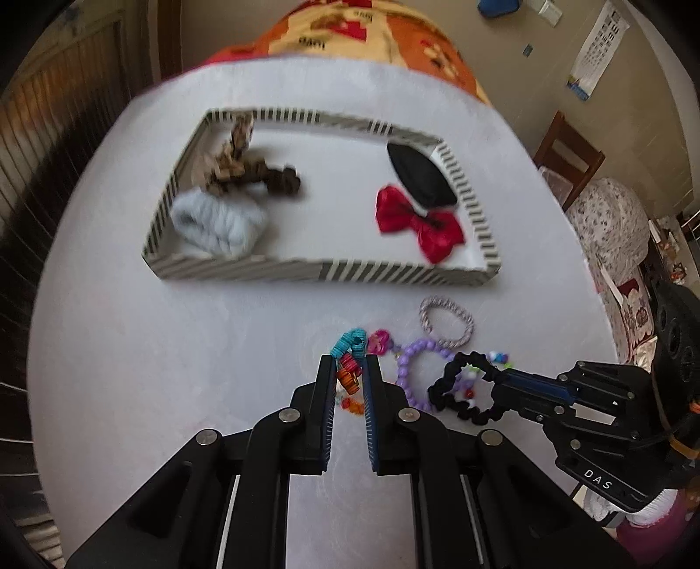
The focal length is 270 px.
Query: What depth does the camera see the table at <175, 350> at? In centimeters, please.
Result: approx. 17.4 cm
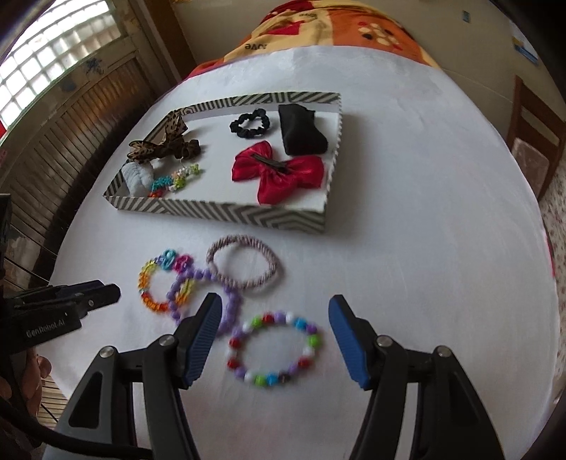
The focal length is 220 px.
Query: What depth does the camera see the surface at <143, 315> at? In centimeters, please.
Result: approx. 19.1 cm
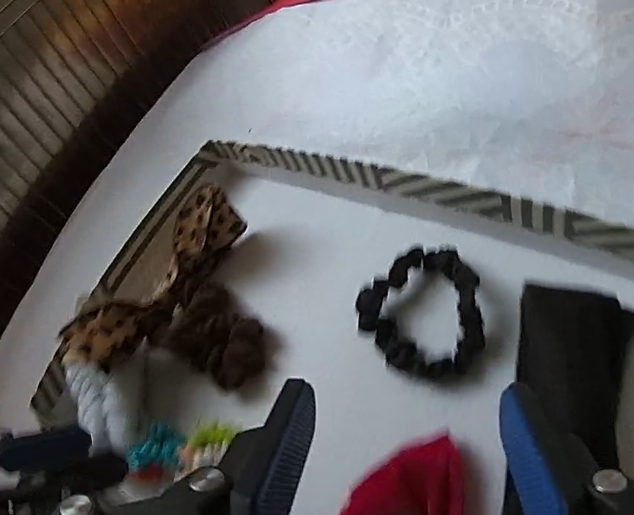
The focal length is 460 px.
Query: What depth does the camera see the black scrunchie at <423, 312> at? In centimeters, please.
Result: approx. 21.1 cm
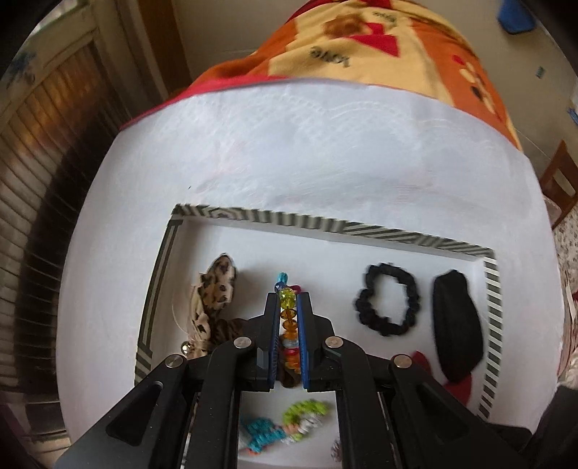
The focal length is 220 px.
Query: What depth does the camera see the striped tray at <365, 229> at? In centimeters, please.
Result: approx. 17.6 cm
